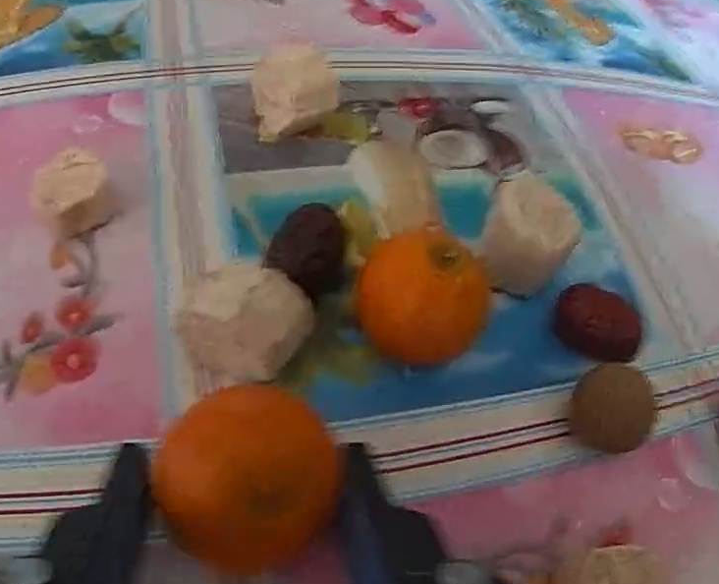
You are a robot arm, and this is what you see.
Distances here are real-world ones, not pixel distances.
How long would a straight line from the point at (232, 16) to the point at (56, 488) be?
About 19.9 cm, straight-line.
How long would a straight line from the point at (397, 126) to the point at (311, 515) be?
About 14.2 cm, straight-line.
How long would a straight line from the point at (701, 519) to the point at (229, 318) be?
About 13.7 cm, straight-line.
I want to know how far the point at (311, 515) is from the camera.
Close to 10.2 cm.
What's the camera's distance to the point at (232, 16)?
It's roughly 23.2 cm from the lens.
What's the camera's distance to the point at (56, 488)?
Its depth is about 11.4 cm.
